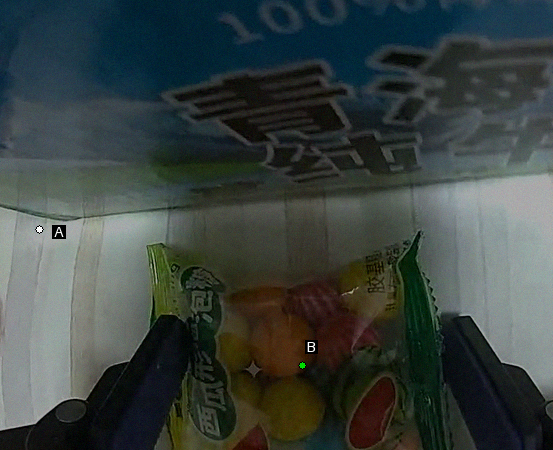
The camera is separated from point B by 98 mm.
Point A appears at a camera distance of 162 mm.
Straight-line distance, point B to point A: 126 mm.
